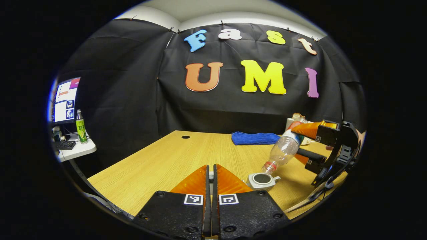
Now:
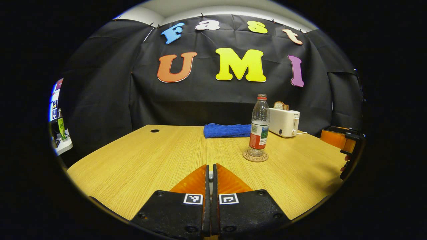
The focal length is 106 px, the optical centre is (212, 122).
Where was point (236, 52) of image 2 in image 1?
[259, 65]
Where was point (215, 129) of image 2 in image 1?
[242, 137]
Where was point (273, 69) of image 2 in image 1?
[292, 82]
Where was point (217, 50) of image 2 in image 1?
[242, 62]
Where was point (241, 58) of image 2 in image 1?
[264, 70]
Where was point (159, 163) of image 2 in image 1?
hidden
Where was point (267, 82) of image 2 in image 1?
[287, 94]
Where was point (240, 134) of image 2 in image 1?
[264, 141]
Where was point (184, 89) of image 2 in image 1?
[212, 99]
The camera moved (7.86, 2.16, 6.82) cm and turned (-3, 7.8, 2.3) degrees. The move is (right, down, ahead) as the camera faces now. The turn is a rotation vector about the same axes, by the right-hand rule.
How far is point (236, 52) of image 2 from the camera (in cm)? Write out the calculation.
Same point in image 1: (259, 65)
Lens distortion: too large to triangulate
Estimated depth ≈ 58.6 cm
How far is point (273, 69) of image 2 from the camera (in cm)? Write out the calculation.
Same point in image 1: (292, 82)
Lens distortion: too large to triangulate
Estimated depth ≈ 58.0 cm
